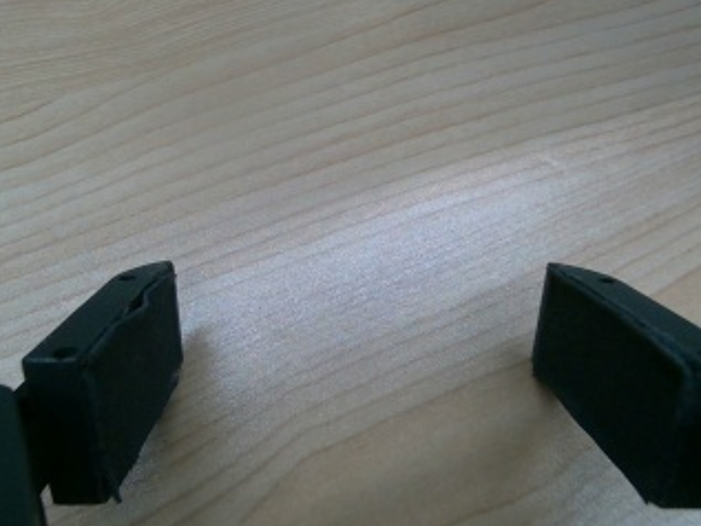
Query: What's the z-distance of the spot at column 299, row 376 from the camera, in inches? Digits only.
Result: 4.0
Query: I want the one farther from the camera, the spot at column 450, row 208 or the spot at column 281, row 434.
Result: spot at column 450, row 208
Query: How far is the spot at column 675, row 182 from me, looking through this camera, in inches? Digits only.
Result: 5.3
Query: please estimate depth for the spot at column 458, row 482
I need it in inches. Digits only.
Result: 3.7
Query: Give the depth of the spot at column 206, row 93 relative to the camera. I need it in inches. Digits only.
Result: 5.5
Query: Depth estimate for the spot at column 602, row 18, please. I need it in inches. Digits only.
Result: 6.6
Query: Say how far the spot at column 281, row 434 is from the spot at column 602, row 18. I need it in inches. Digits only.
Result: 6.6
